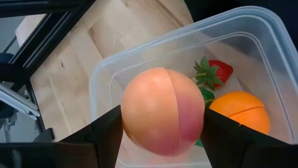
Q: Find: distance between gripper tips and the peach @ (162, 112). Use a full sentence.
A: The peach @ (162, 112) is located 3.2 centimeters from the end effector's fingertips.
